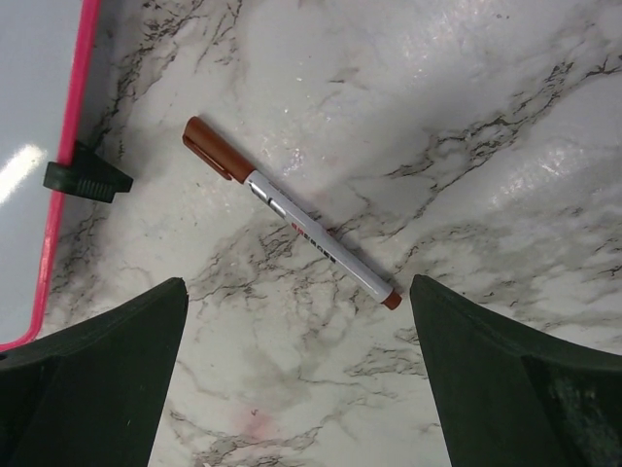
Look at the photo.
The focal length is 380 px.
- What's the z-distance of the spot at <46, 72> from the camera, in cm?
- Maybe 16.6 centimeters.
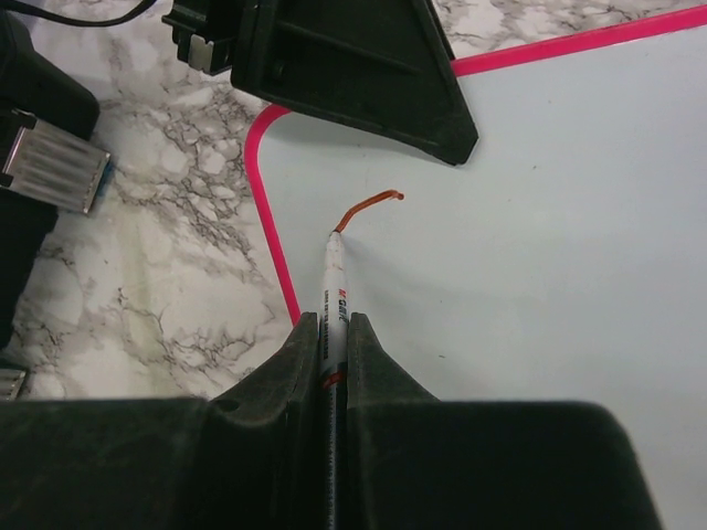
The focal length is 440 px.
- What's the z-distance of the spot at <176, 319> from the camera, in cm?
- Maybe 37.7 centimeters.
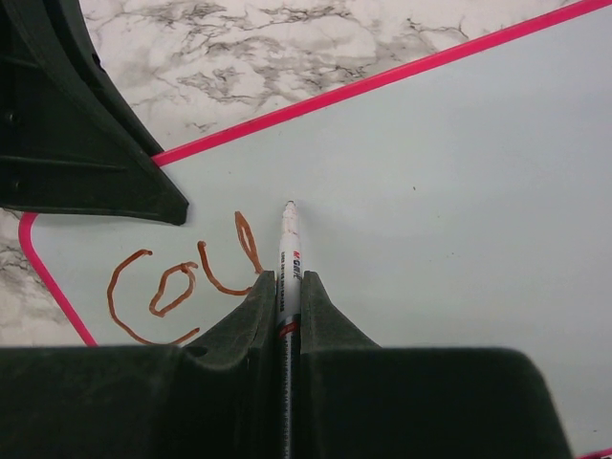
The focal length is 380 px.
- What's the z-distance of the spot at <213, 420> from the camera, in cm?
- Maybe 3.2 centimeters.
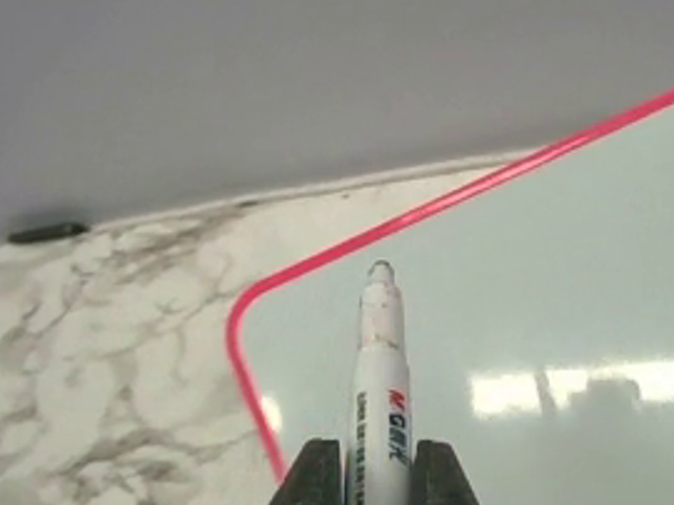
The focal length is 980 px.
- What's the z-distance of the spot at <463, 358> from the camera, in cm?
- Maybe 40.0 centimeters.
